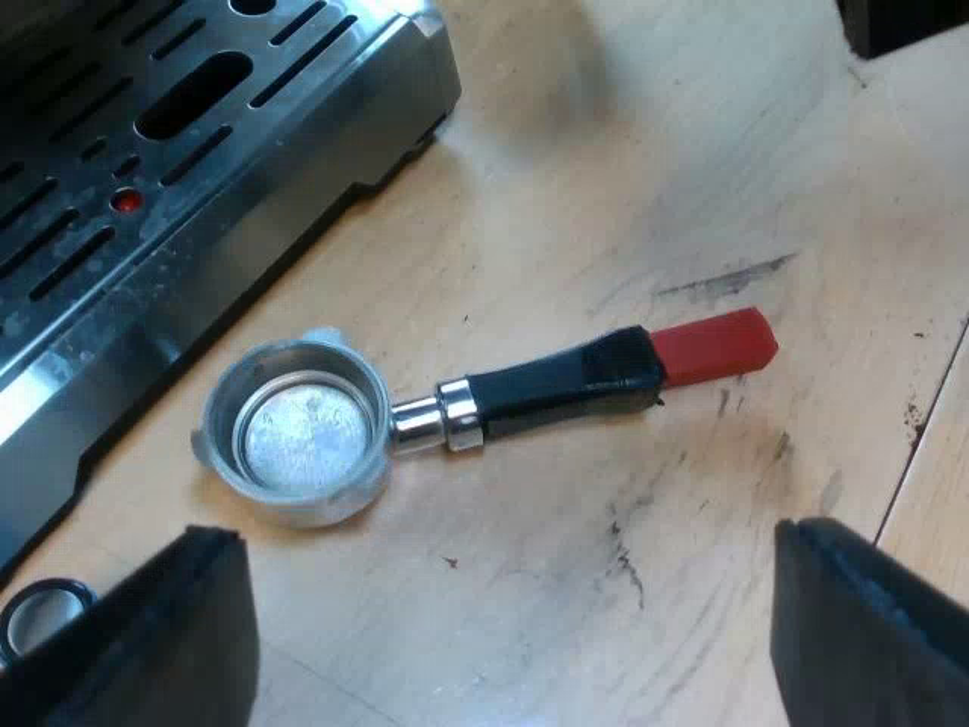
- Jaw opening for the dark handle?
A) 0.024 m
B) 0.034 m
C) 0.067 m
D) 0.047 m
- A)
- Range to the dark handle?
A) 0.333 m
B) 0.662 m
C) 0.933 m
D) 0.469 m
- A)
